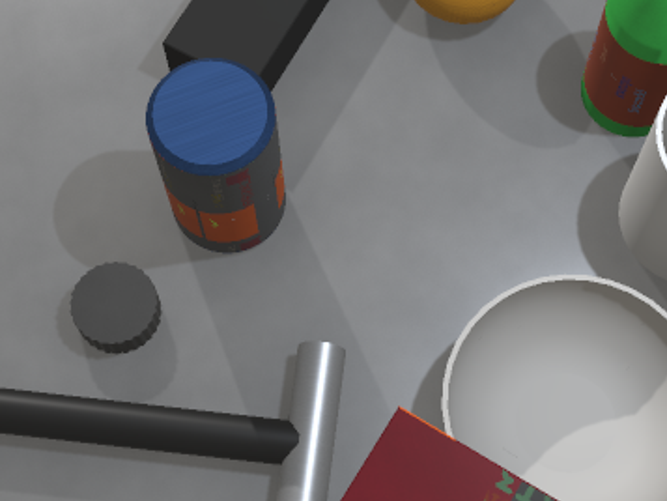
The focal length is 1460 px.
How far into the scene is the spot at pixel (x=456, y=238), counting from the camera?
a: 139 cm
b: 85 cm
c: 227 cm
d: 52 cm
b

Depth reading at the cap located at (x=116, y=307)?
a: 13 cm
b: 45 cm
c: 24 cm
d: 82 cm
d

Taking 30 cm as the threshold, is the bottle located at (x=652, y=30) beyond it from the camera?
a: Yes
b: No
a

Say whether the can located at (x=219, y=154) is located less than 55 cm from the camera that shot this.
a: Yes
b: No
b

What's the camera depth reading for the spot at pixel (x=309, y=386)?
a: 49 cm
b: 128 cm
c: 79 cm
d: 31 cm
c

